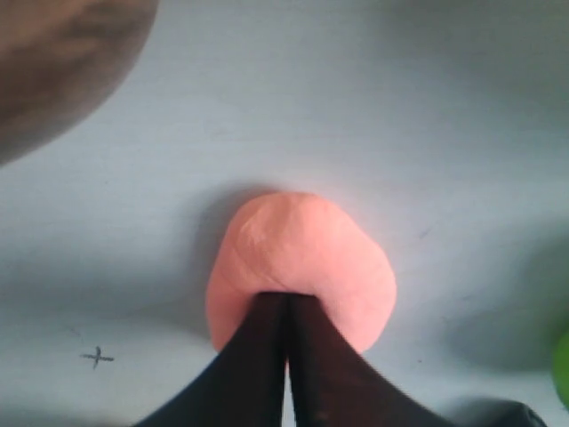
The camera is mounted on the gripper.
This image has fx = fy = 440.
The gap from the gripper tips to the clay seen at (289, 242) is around 1.0in.
